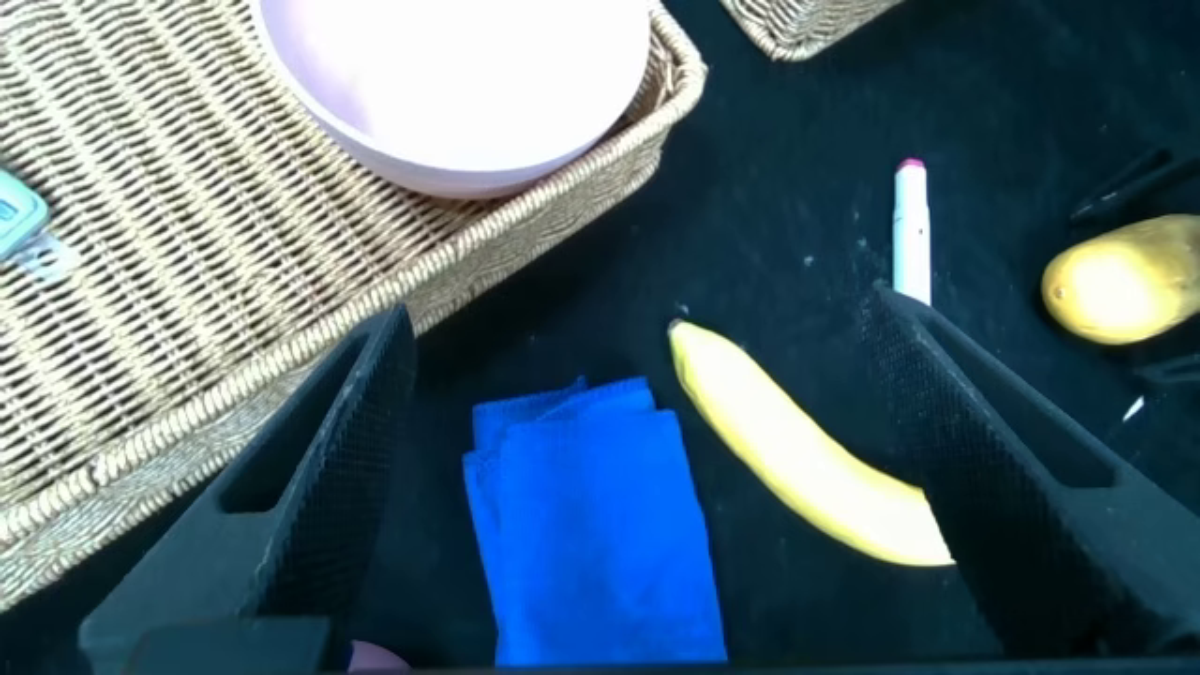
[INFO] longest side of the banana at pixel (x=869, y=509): 150 millimetres
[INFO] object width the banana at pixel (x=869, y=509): 35 millimetres
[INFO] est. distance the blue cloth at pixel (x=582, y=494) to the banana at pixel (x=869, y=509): 130 millimetres
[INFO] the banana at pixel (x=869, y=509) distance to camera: 264 millimetres
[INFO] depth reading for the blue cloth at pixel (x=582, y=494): 233 millimetres
